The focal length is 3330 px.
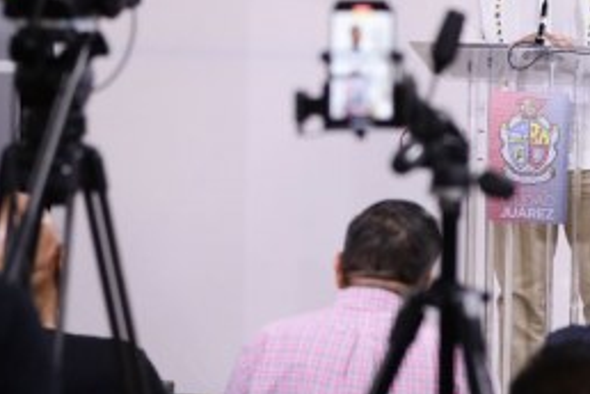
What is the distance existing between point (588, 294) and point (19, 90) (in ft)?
16.0

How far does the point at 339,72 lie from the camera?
490 centimetres

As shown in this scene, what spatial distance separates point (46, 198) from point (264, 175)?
6432mm

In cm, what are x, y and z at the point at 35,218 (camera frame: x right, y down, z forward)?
(-37, 3, 469)

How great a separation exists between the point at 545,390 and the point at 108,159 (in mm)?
7347

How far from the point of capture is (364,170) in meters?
11.3

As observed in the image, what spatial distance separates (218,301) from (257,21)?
969 millimetres

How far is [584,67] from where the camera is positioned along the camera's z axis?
9.25 meters

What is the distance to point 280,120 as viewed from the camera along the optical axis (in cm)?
1128

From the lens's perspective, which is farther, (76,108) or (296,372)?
(296,372)

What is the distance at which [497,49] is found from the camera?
9.13m

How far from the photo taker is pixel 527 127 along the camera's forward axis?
924 cm

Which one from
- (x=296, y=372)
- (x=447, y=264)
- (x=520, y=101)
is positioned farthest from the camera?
(x=520, y=101)

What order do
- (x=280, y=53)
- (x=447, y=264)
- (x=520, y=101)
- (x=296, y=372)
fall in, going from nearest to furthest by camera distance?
(x=447, y=264)
(x=296, y=372)
(x=520, y=101)
(x=280, y=53)

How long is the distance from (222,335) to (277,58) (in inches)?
38.2

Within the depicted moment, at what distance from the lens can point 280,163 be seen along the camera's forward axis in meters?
11.3

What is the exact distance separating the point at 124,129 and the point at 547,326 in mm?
2214

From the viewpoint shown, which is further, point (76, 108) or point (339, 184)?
point (339, 184)

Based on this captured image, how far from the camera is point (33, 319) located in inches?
138

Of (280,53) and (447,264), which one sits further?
(280,53)

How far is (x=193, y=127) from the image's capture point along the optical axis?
11345mm

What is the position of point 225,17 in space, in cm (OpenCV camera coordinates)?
(-24, -61, 1127)

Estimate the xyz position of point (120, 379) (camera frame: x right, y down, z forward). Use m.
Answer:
(-0.29, 0.30, 5.59)
